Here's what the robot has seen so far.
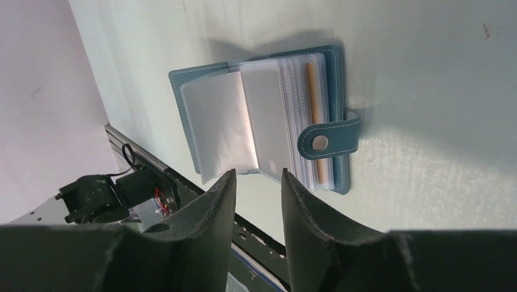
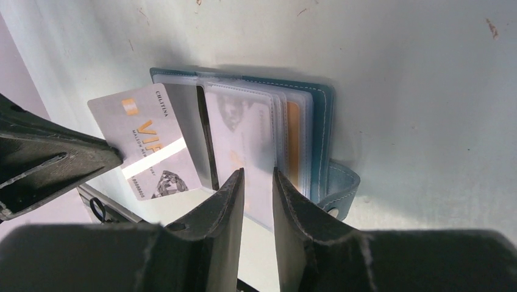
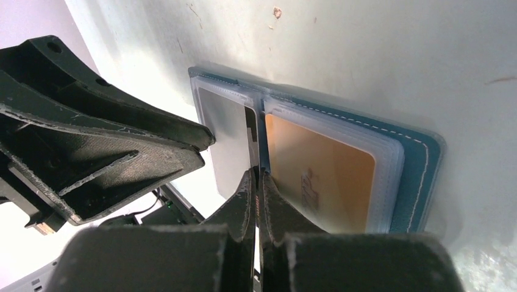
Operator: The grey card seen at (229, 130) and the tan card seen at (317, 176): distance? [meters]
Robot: 0.069
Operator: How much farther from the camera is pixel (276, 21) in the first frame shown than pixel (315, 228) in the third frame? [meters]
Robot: 0.108
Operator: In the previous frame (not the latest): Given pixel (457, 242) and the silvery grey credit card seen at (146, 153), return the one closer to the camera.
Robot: pixel (457, 242)
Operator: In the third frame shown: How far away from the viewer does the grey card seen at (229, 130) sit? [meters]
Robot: 0.160
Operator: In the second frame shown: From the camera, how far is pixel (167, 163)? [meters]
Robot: 0.198
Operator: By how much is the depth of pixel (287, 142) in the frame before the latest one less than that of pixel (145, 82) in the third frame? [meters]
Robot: 0.163
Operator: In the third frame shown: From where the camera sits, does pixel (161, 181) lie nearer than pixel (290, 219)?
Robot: no
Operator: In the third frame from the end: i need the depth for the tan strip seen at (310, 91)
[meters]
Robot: 0.167
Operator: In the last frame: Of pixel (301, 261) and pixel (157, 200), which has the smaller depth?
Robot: pixel (301, 261)
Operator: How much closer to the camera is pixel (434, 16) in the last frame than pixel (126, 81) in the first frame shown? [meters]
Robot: 0.401
